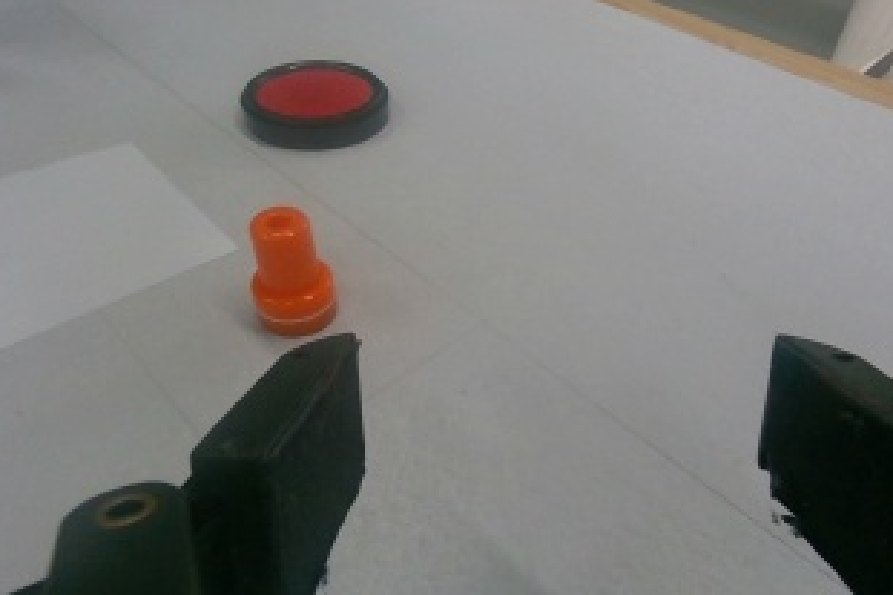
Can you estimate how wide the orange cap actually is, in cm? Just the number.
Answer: 2.2
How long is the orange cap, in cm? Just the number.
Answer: 4.0
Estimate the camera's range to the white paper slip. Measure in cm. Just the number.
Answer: 22.7
